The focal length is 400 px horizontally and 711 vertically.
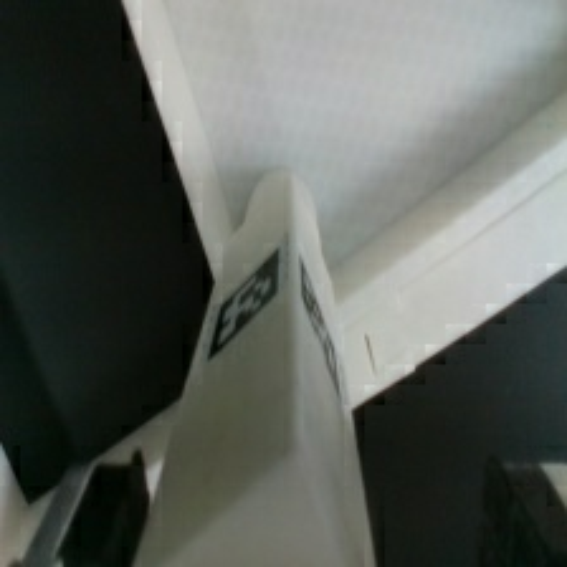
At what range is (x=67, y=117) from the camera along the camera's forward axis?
0.175 m

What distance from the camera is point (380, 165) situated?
0.581 feet

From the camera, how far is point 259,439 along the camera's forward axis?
6.1 cm

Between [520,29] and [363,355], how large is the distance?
9.9 cm

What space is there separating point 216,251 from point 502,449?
0.509ft

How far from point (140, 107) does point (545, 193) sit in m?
0.165

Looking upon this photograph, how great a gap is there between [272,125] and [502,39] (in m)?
0.098

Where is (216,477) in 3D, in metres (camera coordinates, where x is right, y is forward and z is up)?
(-0.011, 0.063, -0.017)

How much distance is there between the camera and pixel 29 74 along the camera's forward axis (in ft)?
0.564

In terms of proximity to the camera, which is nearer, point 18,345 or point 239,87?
point 239,87

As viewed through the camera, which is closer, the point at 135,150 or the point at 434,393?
the point at 135,150

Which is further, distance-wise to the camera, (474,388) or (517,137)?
(474,388)

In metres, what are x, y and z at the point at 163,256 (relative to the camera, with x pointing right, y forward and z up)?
(-0.058, 0.187, 0.006)

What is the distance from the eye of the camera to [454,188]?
0.559ft

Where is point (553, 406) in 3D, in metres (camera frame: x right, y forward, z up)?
(0.132, 0.199, -0.036)

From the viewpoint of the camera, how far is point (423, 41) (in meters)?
0.167

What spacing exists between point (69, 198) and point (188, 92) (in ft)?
0.205

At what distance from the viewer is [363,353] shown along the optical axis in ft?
0.542

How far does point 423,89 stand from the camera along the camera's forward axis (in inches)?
6.71

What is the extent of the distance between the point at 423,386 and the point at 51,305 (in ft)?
0.597

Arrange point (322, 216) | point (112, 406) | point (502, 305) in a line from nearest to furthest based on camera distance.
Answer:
point (502, 305), point (322, 216), point (112, 406)

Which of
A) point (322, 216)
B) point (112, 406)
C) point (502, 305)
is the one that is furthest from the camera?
point (112, 406)

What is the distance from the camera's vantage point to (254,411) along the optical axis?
0.065 metres
